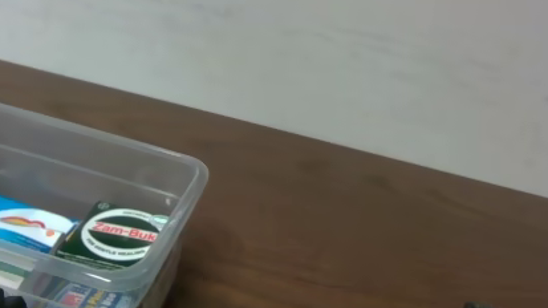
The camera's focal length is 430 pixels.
What depth would a depth sensor at the camera report for the spot at <276, 283>? Tell me briefly.
It's 35.7 centimetres away.
hey which is further back, the spot at <406, 84> or the container at <174, 227>
Tell me briefly.
It's the spot at <406, 84>.
camera to the tin at <122, 232> distance pls
Tell me briefly.
The depth is 28.9 centimetres.
I'd like the distance from the camera to the spot at <175, 189>. Tell me briefly.
About 31.9 centimetres from the camera.
